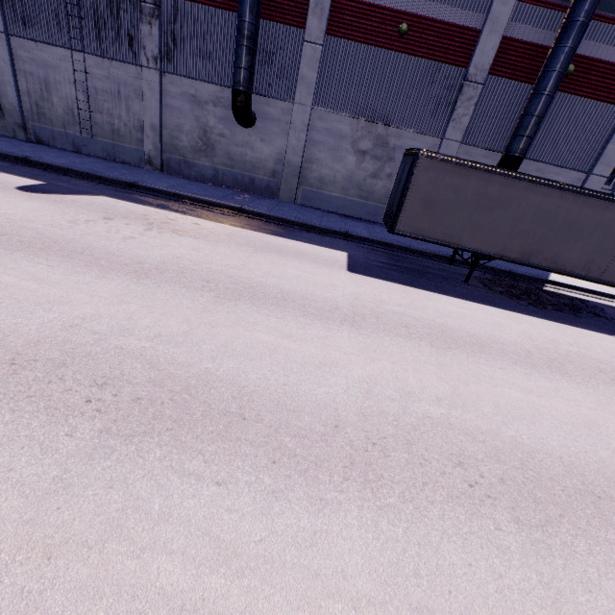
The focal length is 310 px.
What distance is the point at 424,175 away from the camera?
1040 cm

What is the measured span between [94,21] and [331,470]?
74.4 ft

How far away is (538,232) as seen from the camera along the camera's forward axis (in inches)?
423

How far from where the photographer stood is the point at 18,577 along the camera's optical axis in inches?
94.1

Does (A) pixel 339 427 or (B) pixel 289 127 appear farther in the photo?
(B) pixel 289 127

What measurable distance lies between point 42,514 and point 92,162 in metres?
18.7

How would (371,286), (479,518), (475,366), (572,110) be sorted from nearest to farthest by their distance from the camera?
(479,518) < (475,366) < (371,286) < (572,110)

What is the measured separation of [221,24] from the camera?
14.9m

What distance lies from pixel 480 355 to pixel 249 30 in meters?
16.1

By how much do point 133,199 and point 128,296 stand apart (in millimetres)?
8440

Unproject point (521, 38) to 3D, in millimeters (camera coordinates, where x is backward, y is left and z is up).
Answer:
(-14219, -9886, 12419)

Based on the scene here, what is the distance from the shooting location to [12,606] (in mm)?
2250

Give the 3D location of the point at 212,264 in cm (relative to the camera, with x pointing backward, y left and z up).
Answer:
(-845, 260, 118)

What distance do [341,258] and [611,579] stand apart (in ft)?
31.8

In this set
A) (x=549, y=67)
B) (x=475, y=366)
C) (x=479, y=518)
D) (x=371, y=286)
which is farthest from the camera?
(x=549, y=67)

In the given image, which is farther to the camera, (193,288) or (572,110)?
(572,110)

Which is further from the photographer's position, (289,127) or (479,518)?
(289,127)

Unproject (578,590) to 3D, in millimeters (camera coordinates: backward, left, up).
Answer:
(-3141, -2763, -2890)

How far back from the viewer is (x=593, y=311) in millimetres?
12188

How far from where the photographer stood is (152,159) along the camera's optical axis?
17.8 meters

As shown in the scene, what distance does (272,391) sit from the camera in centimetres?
470

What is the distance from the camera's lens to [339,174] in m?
17.4

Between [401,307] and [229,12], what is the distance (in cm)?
1667
